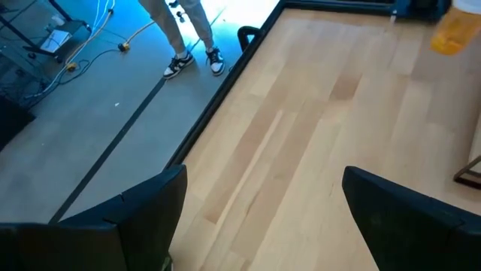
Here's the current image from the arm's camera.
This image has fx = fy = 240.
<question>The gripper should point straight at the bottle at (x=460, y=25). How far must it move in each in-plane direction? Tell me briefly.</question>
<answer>24.5 cm right and 8.3 cm up to line up with the bottle at (x=460, y=25).</answer>
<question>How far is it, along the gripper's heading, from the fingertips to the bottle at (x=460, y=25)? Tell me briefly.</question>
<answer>It's 21.6 cm.</answer>
